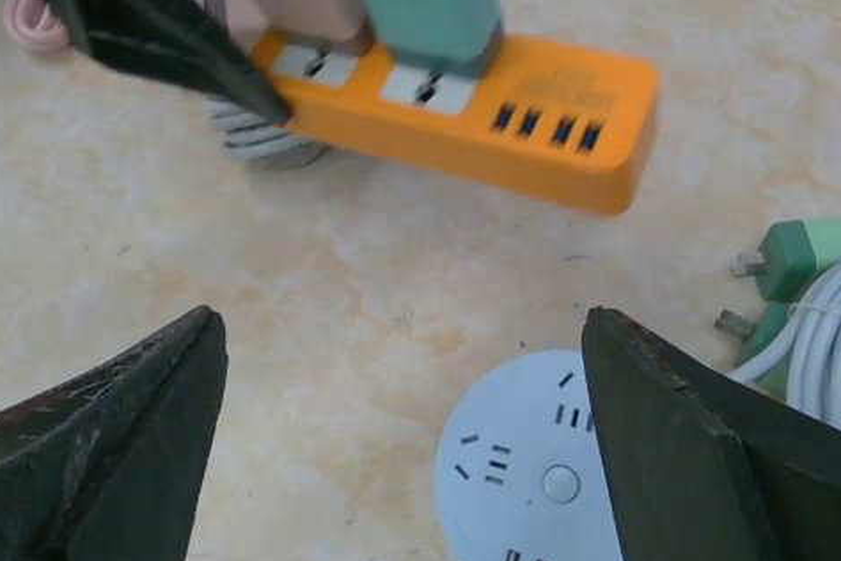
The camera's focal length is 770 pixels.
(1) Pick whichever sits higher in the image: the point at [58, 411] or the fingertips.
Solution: The fingertips
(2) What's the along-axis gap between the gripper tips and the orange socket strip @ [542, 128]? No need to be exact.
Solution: 11 centimeters
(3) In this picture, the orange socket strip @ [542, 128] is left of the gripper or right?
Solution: Right
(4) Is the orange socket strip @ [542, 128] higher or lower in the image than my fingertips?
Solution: Higher
